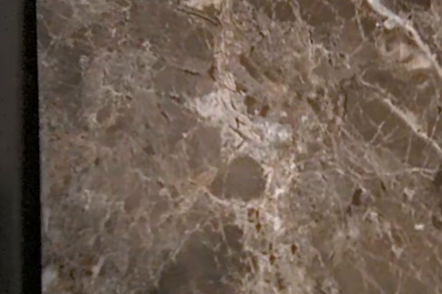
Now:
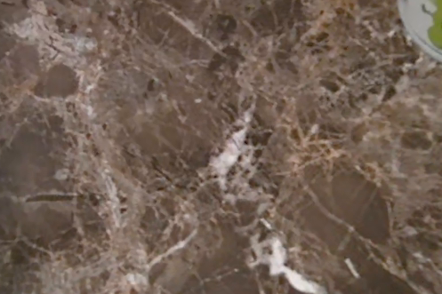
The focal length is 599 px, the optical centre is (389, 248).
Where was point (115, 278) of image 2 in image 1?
out of view
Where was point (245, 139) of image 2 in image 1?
out of view
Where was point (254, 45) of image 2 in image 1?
out of view
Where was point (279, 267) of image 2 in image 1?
out of view
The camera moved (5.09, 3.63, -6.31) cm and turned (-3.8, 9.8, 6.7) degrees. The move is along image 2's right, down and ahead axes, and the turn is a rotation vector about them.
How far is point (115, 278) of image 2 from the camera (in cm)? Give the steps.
Same point in image 1: out of view, so can't triangulate
Depth by eye ~ 19.7 cm
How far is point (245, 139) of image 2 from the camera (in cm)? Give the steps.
Same point in image 1: out of view, so can't triangulate
Depth by eye ~ 21.7 cm
